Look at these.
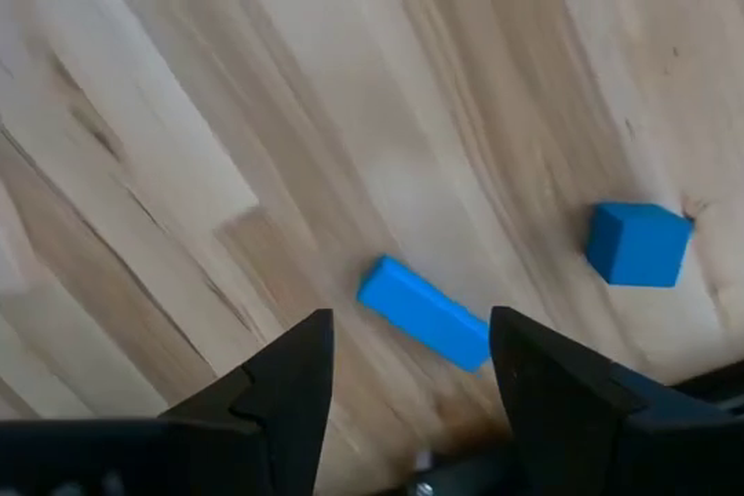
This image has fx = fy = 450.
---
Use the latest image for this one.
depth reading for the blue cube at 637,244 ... 0.189 m
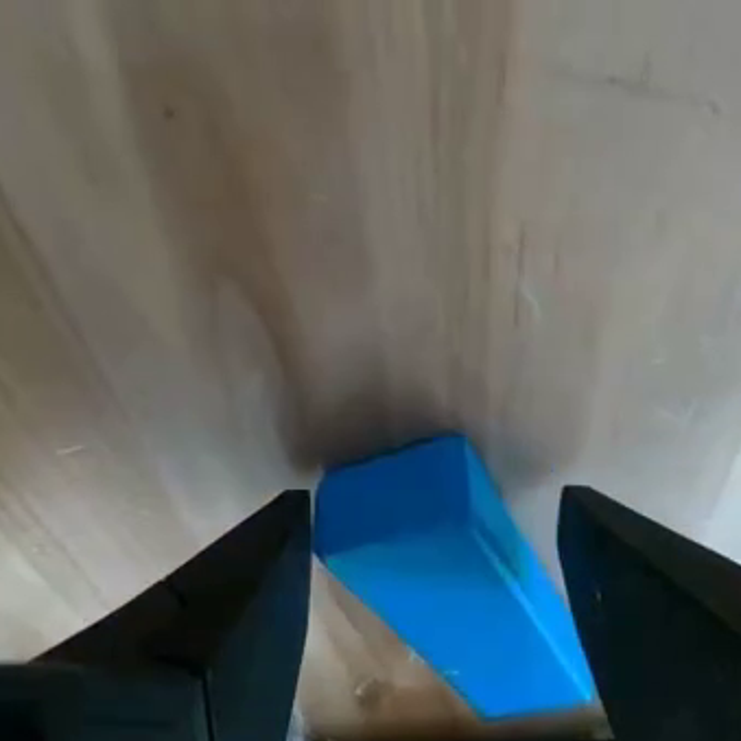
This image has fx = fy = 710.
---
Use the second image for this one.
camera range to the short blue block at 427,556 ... 0.099 m
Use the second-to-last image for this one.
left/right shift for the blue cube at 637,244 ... right: 0.100 m
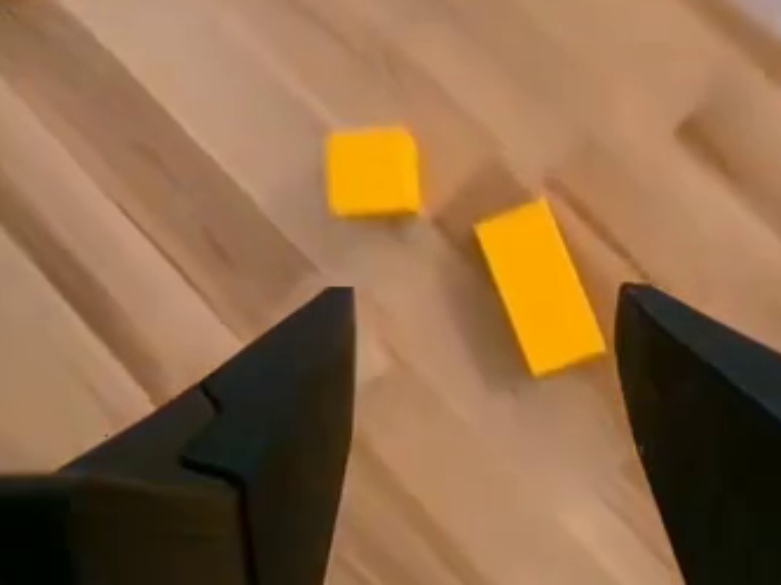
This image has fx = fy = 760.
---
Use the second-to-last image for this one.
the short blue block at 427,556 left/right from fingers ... left: 0.004 m
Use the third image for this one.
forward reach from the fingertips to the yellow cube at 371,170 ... 0.171 m
